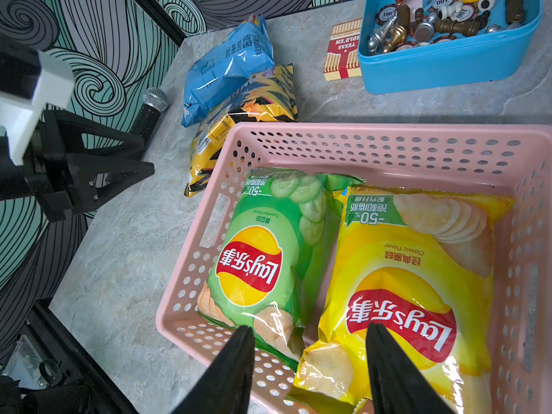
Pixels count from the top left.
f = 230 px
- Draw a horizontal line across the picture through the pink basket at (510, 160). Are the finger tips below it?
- yes
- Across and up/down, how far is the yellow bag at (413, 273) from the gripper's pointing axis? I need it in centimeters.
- 8.3 cm right; 3.9 cm down
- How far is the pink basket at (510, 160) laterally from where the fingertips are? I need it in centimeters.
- 18.2 cm right
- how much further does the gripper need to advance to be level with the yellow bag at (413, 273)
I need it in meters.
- 0.079 m
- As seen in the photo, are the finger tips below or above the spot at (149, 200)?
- below
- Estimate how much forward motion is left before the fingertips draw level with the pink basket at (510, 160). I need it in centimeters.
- 14.2 cm
